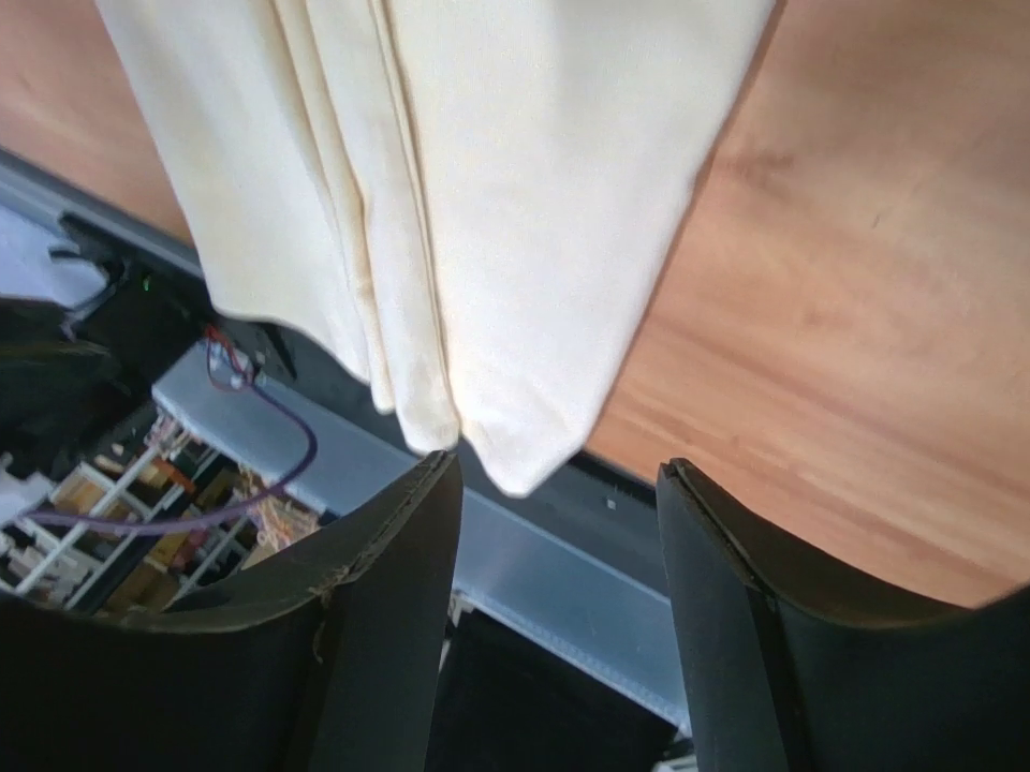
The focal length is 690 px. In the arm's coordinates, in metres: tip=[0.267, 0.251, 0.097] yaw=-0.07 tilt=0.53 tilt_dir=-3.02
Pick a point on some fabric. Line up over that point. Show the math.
Fabric: pixel (436, 153)
Going straight down, the gripper lands at: (714, 216)
Error right in the image ≈ -0.098 m
Error up in the image ≈ -0.016 m, ignoring height (the point only appears above the landing spot because of the viewpoint)
Image right, in the arm's axes = (cos(yaw), sin(yaw)) = (cos(-0.07), sin(-0.07)) = (0.998, -0.070)
Image up, in the arm's axes = (-sin(yaw), cos(yaw)) = (0.070, 0.998)
Move = error right × image right + error up × image up = -0.098 × (0.998, -0.070) + (-0.016) × (0.070, 0.998) = (-0.099, -0.009) m
Target = tip + move = (0.267, 0.251) + (-0.099, -0.009) = (0.168, 0.242) m
Length of the move = √((-0.099)² + (-0.009)²) = 0.099 m
Lined up before moving (within 0.02 m)? 0.099 ≥ 0.02, so no
